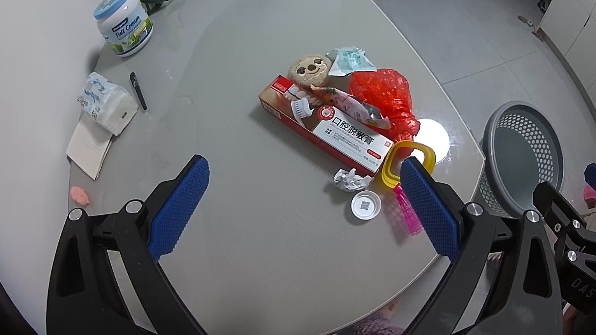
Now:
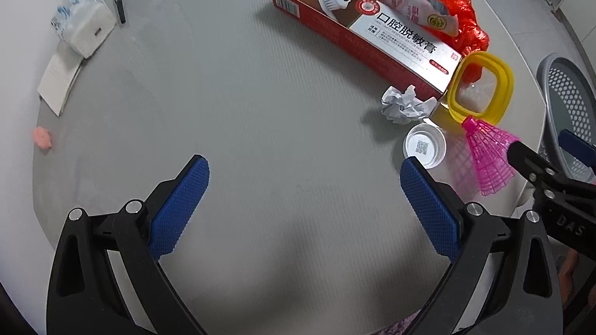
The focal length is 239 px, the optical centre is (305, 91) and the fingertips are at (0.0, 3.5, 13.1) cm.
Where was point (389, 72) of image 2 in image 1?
[341, 158]
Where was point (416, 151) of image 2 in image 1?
[361, 208]
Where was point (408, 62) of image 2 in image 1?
[351, 153]
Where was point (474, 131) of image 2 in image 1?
[402, 193]
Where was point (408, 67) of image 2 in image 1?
[351, 157]
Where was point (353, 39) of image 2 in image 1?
[315, 138]
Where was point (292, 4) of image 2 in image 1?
[274, 110]
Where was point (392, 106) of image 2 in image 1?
[340, 182]
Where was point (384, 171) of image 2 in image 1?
[337, 222]
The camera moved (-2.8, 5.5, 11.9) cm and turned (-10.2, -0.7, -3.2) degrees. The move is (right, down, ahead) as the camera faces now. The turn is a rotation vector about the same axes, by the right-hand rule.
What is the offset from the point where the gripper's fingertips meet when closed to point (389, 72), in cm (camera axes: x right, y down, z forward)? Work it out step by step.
In image 1: (341, 158)
Lens distortion: small
With the camera's turn undone = (341, 158) rotated by (10.2, 0.7, 3.2) degrees = (340, 116)
Parallax in x = 340 - 389 = -49 px
Pixels from centre = 340 - 305 = 35 px
Depth = (focal length * move right - pixels from centre * move ahead) / parallax = (239 * (-2.8) - 35 * 11.9) / (-49) = (-669.2 - 416.5) / (-49) = -1085.7 / (-49) = 22.2 cm
Right of the camera ≈ 8.2 cm
Down from the camera ≈ -1.8 cm
Offset = (right, down, depth) - fingertips = (8.2, -1.8, 22.2) - (0.0, 3.5, 13.1) = (8.2, -5.3, 9.1) cm
Between the fingers? no
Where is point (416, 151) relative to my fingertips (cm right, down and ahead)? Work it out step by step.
In image 1: (361, 208)
Lens distortion: too large to triangulate
Depth ≈ 19.2 cm
Right of the camera ≈ 10.0 cm
Down from the camera ≈ 5.4 cm
Offset = (right, down, depth) - fingertips = (10.0, 5.4, 19.2) - (0.0, 3.5, 13.1) = (10.0, 1.9, 6.1) cm
Between the fingers? no
